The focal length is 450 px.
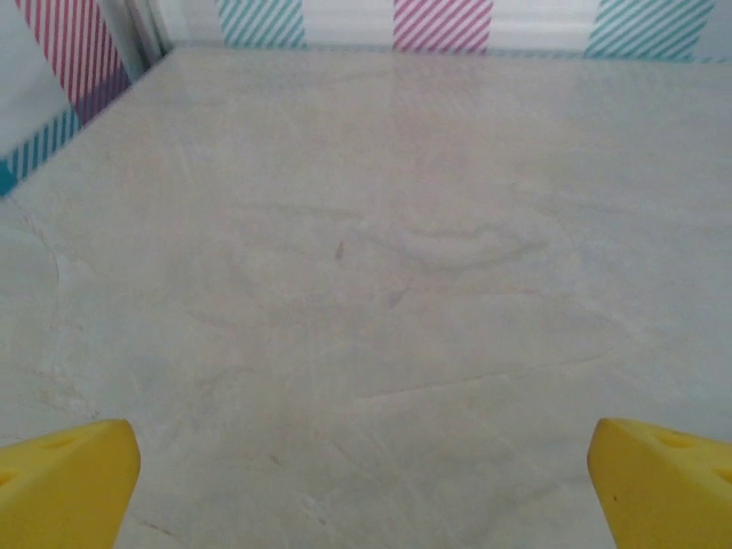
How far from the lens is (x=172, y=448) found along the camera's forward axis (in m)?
0.17

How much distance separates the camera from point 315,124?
32.5 cm

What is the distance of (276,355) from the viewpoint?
0.19m

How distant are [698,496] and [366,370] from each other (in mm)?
129

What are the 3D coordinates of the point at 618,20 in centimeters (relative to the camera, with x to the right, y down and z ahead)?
(22.1, -21.9, 38.0)

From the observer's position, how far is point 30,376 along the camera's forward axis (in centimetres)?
19.1

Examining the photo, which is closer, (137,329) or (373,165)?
(137,329)

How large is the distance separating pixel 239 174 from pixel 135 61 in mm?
277

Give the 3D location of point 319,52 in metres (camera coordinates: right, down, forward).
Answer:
(-0.037, -0.209, 0.416)

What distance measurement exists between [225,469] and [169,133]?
0.26m

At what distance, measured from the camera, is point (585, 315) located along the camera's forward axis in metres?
0.20

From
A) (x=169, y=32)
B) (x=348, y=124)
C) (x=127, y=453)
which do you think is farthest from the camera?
(x=169, y=32)

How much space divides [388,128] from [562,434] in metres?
0.23

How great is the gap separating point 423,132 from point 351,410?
8.25 inches

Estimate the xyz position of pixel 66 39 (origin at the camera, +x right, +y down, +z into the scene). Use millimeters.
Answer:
(-254, -205, 385)

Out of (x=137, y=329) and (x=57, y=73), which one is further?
(x=57, y=73)

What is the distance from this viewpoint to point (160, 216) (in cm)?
26.1

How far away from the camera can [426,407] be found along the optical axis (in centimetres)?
17.3

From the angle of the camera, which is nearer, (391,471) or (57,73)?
(391,471)

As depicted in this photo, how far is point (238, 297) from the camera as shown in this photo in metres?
0.22

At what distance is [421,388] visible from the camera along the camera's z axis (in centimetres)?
17.9

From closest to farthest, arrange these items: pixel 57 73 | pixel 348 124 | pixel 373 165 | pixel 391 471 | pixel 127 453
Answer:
pixel 127 453 < pixel 391 471 < pixel 373 165 < pixel 348 124 < pixel 57 73

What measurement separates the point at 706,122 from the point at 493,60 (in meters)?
0.17
